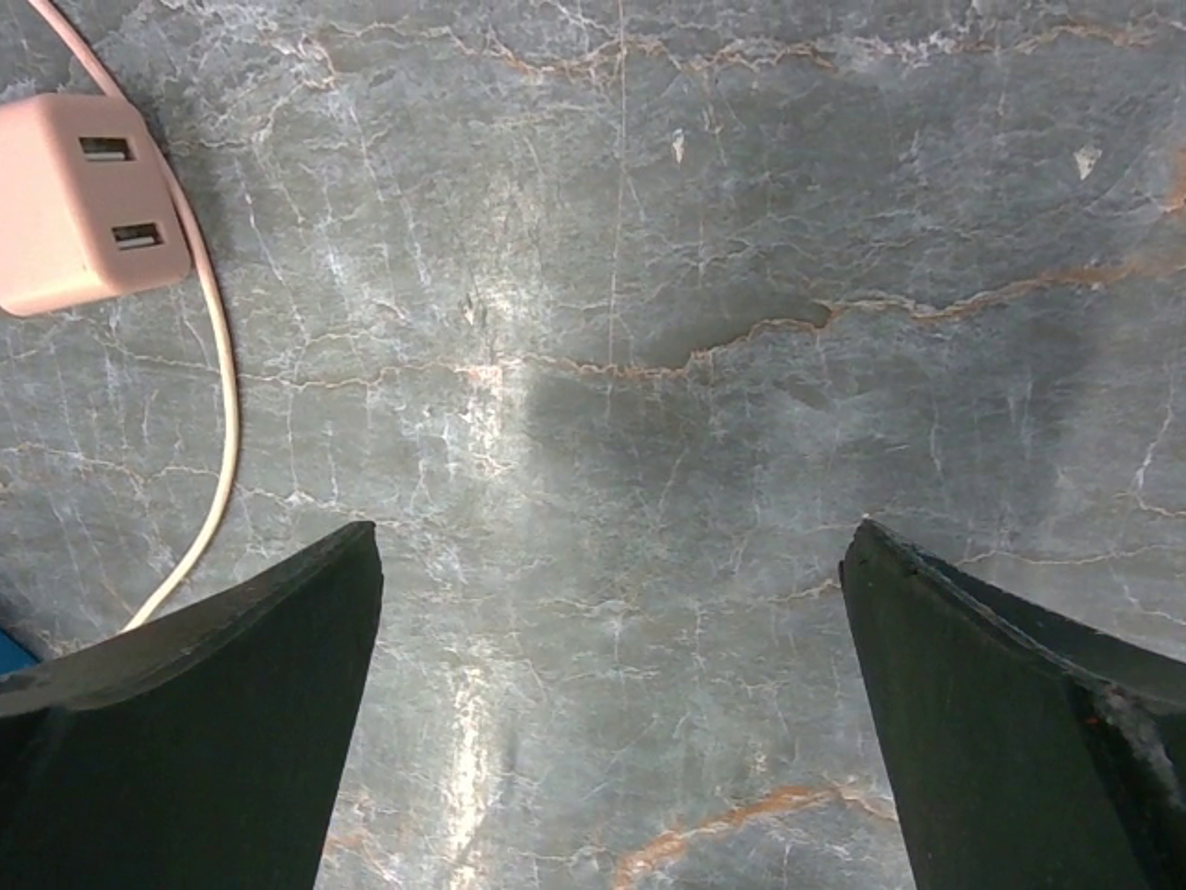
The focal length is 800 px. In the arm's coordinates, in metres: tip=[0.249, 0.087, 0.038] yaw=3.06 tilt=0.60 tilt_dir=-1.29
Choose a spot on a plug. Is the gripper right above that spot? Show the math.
Plug: at (37, 177)
Going straight down, the gripper lands at: (648, 475)
Gap right in the picture ≈ -0.121 m
Gap up in the picture ≈ 0.064 m
Picture right, in the arm's axes = (cos(yaw), sin(yaw)) = (cos(3.06), sin(3.06)) = (-0.997, 0.082)
Picture up, in the arm's axes = (-sin(yaw), cos(yaw)) = (-0.082, -0.997)
Move = gap right × picture right + gap up × picture up = -0.121 × (-0.997, 0.082) + 0.064 × (-0.082, -0.997) = (0.115, -0.074) m
New position = tip + move = (0.249, 0.087) + (0.115, -0.074) = (0.364, 0.013) m
Length of the move = √(0.115² + (-0.074)²) = 0.137 m
Lined up (within 0.02 m)? 0.137 ≥ 0.02, so no
